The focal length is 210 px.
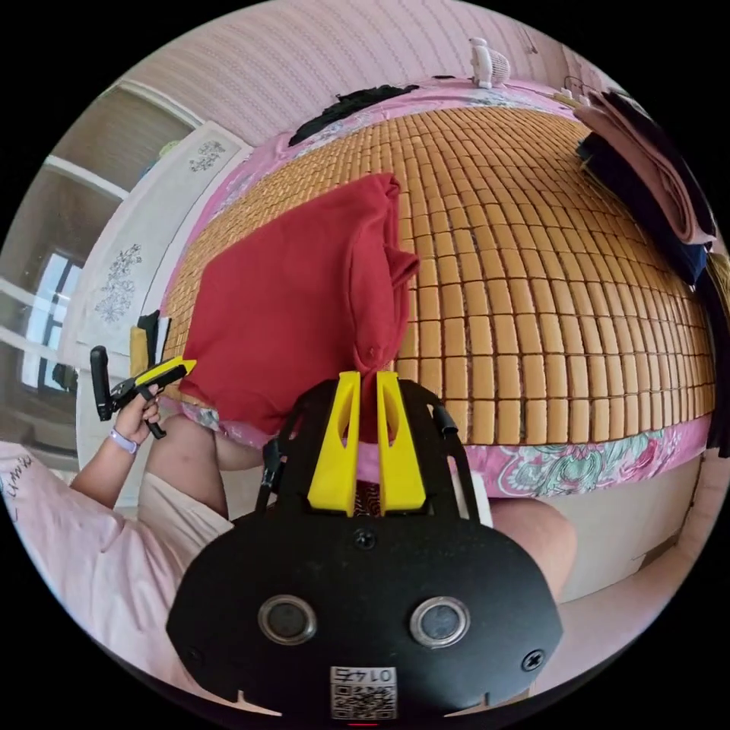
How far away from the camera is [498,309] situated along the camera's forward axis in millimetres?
176

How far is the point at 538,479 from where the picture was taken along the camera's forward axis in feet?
0.485

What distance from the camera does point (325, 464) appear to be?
6.9 centimetres

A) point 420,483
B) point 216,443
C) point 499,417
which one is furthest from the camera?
point 216,443

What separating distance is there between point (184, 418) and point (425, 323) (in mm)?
586

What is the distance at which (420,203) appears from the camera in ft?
0.783

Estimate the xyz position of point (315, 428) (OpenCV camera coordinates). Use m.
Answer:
(-0.020, 0.022, 0.082)

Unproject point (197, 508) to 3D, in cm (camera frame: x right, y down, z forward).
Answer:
(-31.4, 25.1, 27.3)

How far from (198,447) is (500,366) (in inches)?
22.88

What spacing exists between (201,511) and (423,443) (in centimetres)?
44.4

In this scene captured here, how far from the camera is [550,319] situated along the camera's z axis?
0.152 metres

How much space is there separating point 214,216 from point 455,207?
1.151m

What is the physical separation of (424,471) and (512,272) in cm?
21.6

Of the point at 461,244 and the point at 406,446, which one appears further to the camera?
the point at 461,244

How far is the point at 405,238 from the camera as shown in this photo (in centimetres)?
23.6

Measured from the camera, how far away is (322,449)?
0.243ft

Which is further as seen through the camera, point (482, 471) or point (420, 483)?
point (482, 471)

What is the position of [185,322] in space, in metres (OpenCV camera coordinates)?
(-0.536, -0.150, 0.491)

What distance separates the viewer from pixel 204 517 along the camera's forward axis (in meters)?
0.265

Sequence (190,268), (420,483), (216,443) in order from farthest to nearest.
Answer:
(190,268)
(216,443)
(420,483)

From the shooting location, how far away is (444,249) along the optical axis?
0.691ft

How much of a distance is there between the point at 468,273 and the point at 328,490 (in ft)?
0.749
